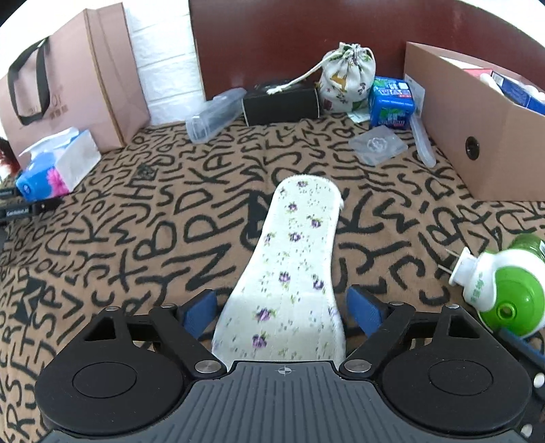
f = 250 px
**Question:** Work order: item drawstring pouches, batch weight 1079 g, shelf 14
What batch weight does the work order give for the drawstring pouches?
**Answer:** The batch weight given is 1079 g.

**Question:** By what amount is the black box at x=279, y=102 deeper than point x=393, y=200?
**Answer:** 10.0 centimetres

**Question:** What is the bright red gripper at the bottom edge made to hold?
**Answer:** The gripper is black, not red.

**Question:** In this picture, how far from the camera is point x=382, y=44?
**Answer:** 31.1 centimetres

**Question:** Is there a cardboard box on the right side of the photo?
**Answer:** Yes, a cardboard box is on the right side.

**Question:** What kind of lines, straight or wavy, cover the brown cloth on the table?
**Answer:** Wavy

